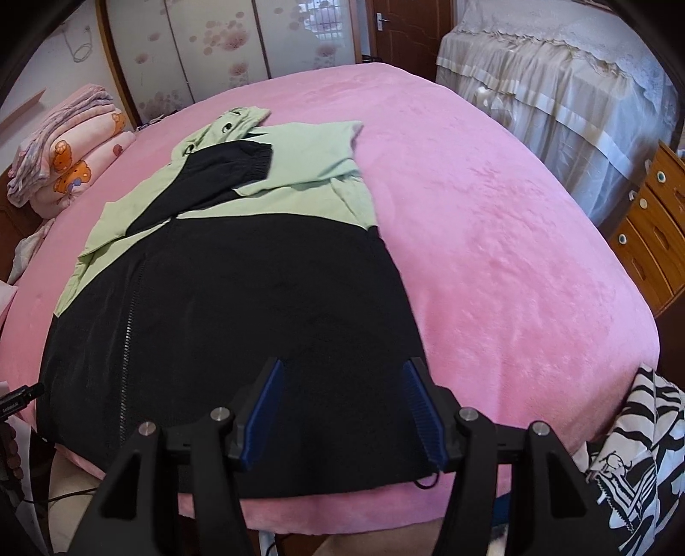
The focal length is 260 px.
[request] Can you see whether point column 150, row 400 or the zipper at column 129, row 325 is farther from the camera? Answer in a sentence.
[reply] Measured from the camera, the farther of point column 150, row 400 and the zipper at column 129, row 325 is the zipper at column 129, row 325.
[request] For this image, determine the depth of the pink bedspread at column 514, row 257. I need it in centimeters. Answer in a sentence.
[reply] Measured from the camera, the pink bedspread at column 514, row 257 is 21.8 centimeters away.
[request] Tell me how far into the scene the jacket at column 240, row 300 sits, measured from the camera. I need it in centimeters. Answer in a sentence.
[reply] Along the camera's viewing axis, the jacket at column 240, row 300 is 21.6 centimeters out.
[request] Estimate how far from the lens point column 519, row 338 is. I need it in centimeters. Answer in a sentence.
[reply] Point column 519, row 338 lies at roughly 17.8 centimeters from the camera.
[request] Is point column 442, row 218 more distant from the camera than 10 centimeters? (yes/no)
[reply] yes
